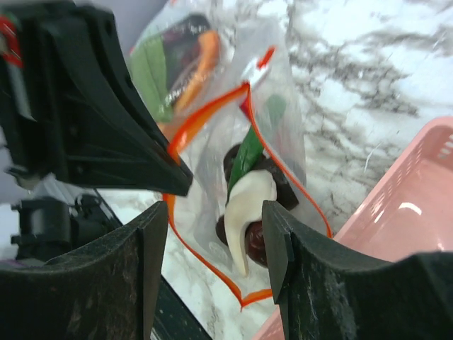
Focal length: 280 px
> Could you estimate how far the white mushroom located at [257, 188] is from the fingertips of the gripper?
That's about 0.118 m.
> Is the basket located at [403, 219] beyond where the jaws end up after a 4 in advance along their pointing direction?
No.
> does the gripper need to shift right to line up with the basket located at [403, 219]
Yes.
